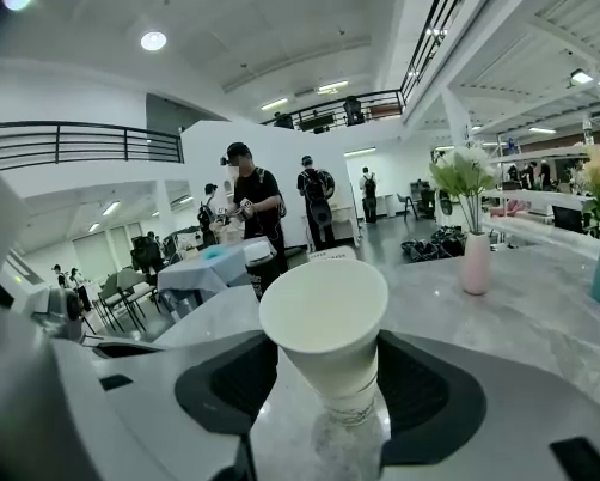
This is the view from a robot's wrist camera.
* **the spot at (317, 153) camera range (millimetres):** 3281
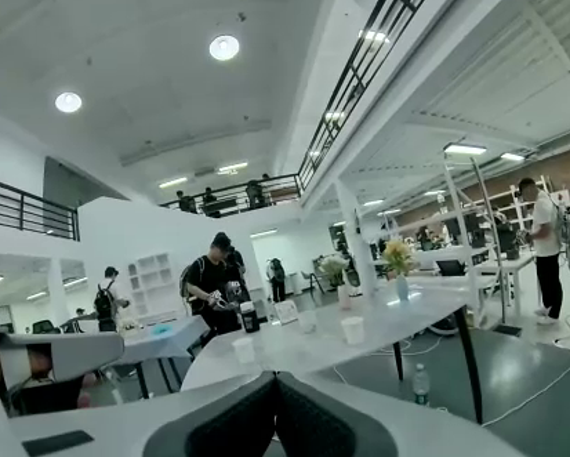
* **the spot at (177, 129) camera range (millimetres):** 5489
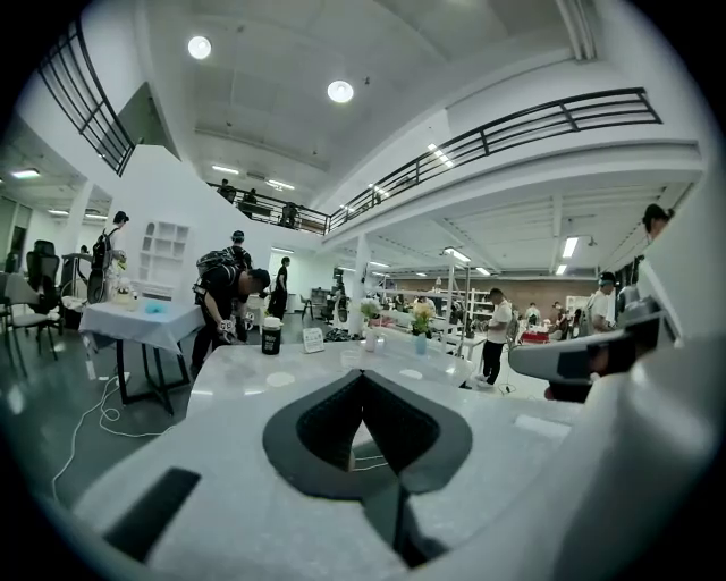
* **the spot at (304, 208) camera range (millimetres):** 5158
